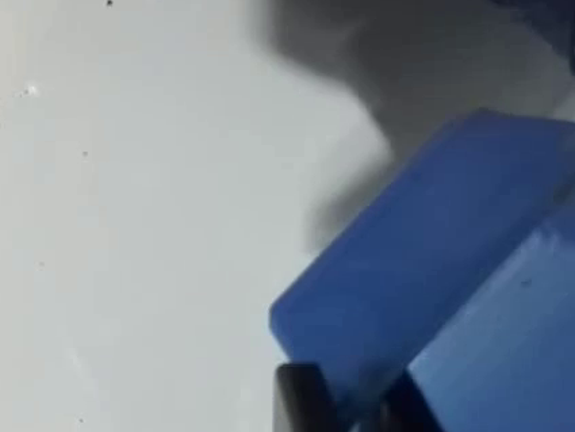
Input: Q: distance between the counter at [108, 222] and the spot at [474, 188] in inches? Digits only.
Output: 5.3
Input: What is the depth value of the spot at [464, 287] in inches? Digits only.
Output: 6.3
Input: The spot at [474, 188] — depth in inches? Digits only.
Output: 6.7
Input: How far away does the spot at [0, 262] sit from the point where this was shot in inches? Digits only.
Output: 10.6
